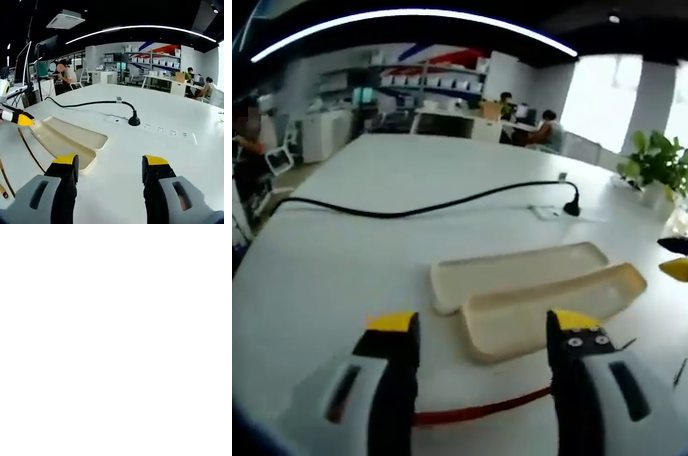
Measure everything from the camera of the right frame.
Which of the two, the point at (434, 194) or the beige cutlery case located at (540, 290), is further from the camera? Answer in a sentence.
Looking at the point at (434, 194) and the beige cutlery case located at (540, 290), the one further back is the point at (434, 194).

What distance separates the point at (391, 233) from the camera, in metres? Roughly is fine. Answer in a sentence.
The point at (391, 233) lies at roughly 0.23m from the camera.

what depth is the point at (617, 117) at
[metres] Roughly is fine. Answer in a sentence.
Measured from the camera, the point at (617, 117) is 1.97m away.

Determine whether the point at (539, 93) is positioned farther from the camera than the point at (563, 117).
Yes

whats closer to the camera the point at (498, 112) or the point at (464, 290)
Answer in a sentence.
Of the two, the point at (498, 112) and the point at (464, 290), the one nearest the camera is the point at (464, 290).

